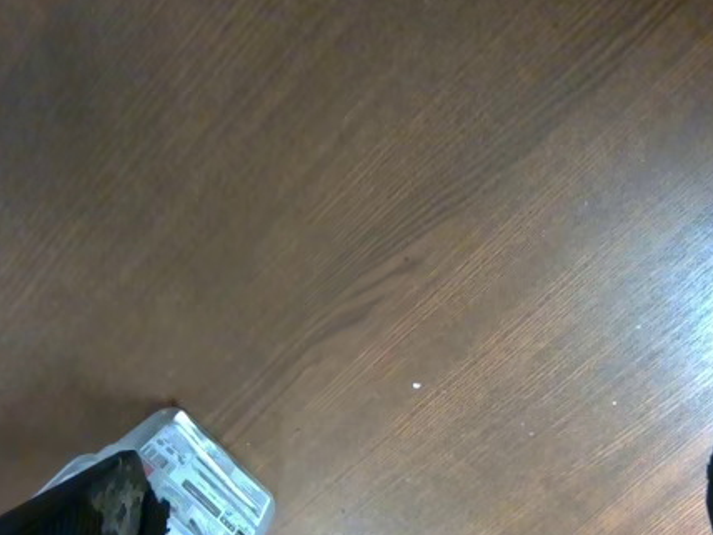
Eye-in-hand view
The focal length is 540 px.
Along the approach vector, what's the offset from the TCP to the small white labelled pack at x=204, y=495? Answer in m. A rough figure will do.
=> 0.19
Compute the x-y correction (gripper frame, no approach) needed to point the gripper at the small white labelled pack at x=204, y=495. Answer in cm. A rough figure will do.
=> left 13 / down 20
